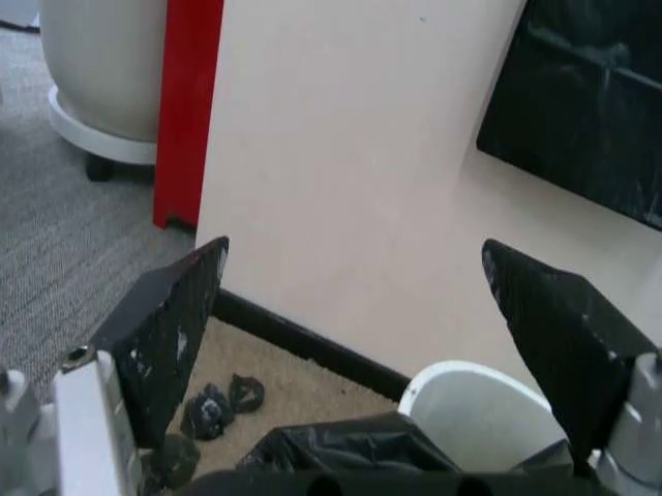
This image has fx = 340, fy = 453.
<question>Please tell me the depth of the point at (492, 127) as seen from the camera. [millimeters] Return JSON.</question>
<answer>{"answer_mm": 458}</answer>
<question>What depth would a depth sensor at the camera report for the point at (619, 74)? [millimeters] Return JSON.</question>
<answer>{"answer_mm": 407}</answer>
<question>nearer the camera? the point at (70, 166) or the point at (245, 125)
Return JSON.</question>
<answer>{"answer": "point at (245, 125)"}</answer>
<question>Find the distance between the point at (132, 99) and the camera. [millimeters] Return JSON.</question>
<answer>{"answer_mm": 770}</answer>
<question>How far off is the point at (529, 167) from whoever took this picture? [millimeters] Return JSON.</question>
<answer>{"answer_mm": 460}</answer>
